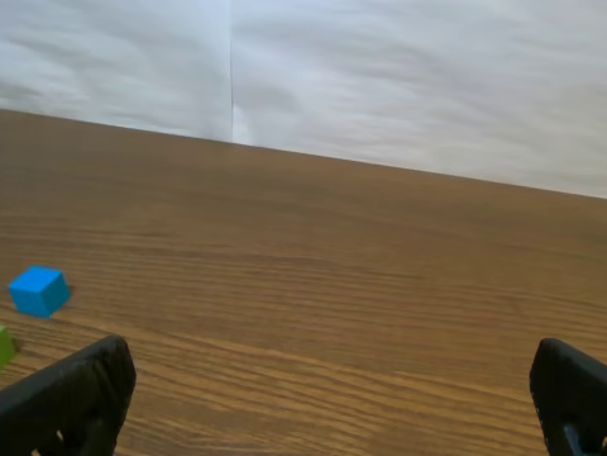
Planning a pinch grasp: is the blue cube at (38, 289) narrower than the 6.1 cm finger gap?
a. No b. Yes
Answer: b.
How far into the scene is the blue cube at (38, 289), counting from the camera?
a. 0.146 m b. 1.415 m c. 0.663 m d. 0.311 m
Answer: d.
